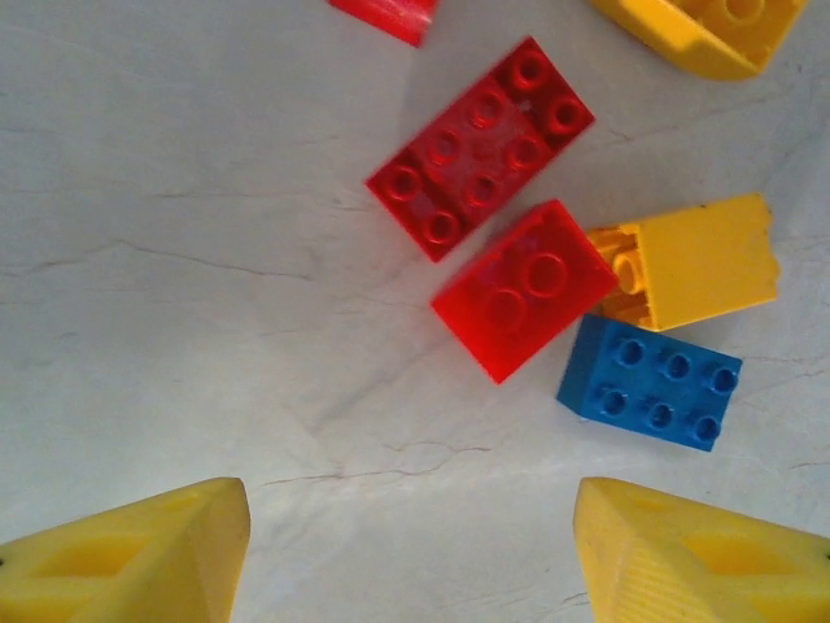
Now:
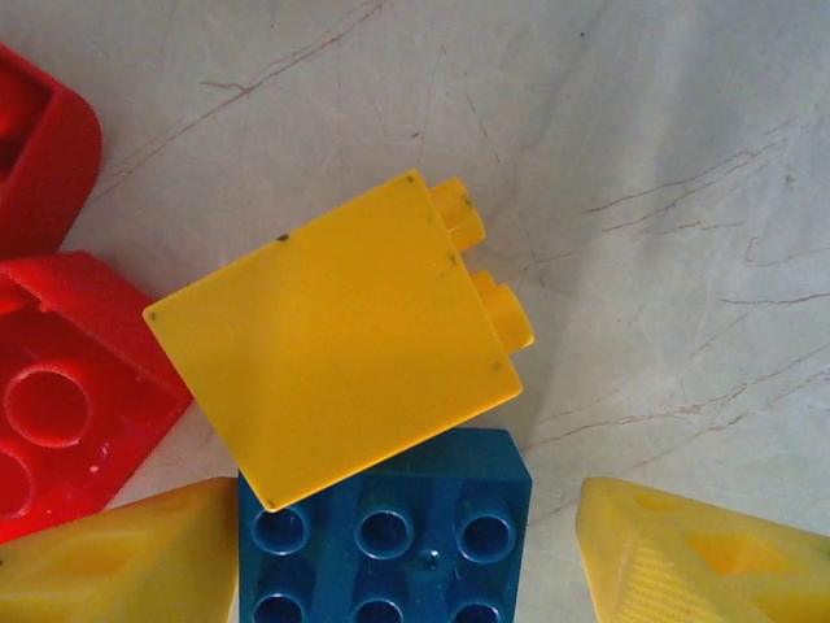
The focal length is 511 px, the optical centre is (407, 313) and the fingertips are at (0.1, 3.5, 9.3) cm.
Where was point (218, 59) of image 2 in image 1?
[618, 120]
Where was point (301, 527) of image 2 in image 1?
[641, 355]
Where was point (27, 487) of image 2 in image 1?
[519, 315]
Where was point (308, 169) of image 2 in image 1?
[642, 184]
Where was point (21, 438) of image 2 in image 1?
[527, 288]
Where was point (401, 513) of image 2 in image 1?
[688, 359]
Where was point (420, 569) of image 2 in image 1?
[683, 395]
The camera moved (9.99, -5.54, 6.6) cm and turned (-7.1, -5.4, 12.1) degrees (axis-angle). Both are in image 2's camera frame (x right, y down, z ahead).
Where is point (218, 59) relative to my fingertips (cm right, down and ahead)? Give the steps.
Match in image 1: (618, 120)
Lens distortion: small
With the camera's turn undone = (618, 120) rotated by (7.1, 5.4, -12.1) degrees = (634, -17)
Parallax in x = 634 - 218 = 416 px
Pixels from centre = 634 - 407 = 227 px
Depth = (focal length · move right - pixels from centre · move ahead) / parallax = (511 · 9.99 - 227 · 6.6) / 416 = (5104.89 - 1498.2) / 416 = 3606.69 / 416 = 8.7 cm
Right of the camera = (x - centre x) · depth / focal length = (218 - 407) · 8.7 / 511 = -3.2 cm
Down from the camera = (y - centre y) · depth / focal length = (59 - 313) · 8.7 / 511 = -4.3 cm
Offset = (right, down, depth) - fingertips = (-3.2, -4.3, 8.7) - (0.1, 3.5, 9.3) = (-3.3, -7.8, -0.6) cm
Between the fingers? no
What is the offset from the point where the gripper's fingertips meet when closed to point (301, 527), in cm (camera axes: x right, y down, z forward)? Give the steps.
Match in image 1: (641, 355)
Lens distortion: small
With the camera's turn undone = (641, 355) rotated by (7.1, 5.4, -12.1) degrees = (700, 235)
Parallax in x = 700 - 301 = 399 px
Pixels from centre = 700 - 407 = 293 px
Depth = (focal length · move right - pixels from centre · move ahead) / parallax = (511 · 9.99 - 293 · 6.6) / 399 = (5104.89 - 1933.8) / 399 = 3171.09 / 399 = 7.9 cm
Right of the camera = (x - centre x) · depth / focal length = (301 - 407) · 7.9 / 511 = -1.6 cm
Down from the camera = (y - centre y) · depth / focal length = (527 - 313) · 7.9 / 511 = 3.3 cm
Offset = (right, down, depth) - fingertips = (-1.6, 3.3, 7.9) - (0.1, 3.5, 9.3) = (-1.7, -0.2, -1.4) cm
Between the fingers? yes
